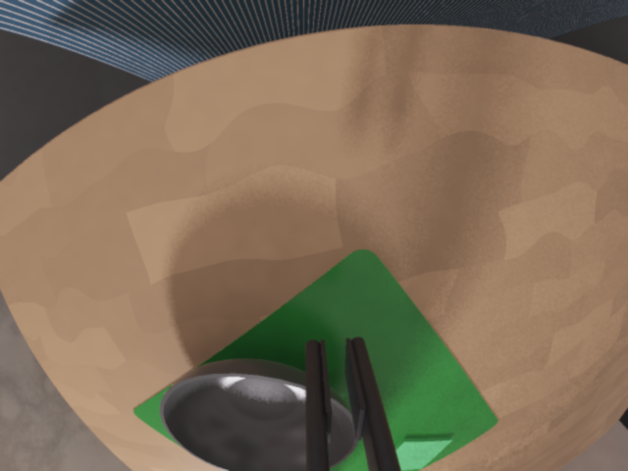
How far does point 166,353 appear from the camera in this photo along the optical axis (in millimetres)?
187

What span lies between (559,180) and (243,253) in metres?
0.244

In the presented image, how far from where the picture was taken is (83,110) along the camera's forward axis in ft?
2.135

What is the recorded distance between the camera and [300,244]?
165mm

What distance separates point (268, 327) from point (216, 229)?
0.074 meters

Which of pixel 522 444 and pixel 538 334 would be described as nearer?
pixel 538 334

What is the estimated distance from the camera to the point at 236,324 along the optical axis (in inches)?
7.07

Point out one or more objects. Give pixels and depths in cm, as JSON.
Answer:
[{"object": "tile", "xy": [419, 451], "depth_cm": 23.5}, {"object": "bowl", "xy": [249, 416], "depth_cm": 20.3}]

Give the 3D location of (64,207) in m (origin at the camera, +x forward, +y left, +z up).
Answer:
(0.150, 0.188, 0.021)

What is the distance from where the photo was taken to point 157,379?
196 millimetres

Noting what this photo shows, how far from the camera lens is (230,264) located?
0.548 feet

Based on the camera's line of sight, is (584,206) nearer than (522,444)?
Yes

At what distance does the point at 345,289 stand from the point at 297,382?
0.212ft

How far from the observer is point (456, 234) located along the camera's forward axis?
0.167 meters

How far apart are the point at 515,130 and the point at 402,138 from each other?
0.292ft

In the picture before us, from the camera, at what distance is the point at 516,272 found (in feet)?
0.585

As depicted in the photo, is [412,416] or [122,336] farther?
[412,416]

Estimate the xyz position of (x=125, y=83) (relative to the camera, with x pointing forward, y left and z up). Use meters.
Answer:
(0.643, 0.592, 0.475)
